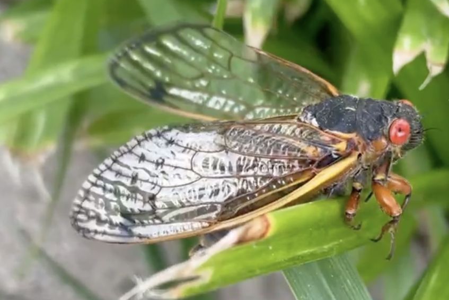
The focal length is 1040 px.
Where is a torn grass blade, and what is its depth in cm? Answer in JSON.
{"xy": [293, 240], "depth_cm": 10.6}
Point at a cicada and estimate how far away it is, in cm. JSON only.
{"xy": [238, 141], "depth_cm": 12.3}
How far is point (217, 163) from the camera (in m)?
0.121
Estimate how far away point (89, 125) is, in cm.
15.3
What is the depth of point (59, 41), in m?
0.147
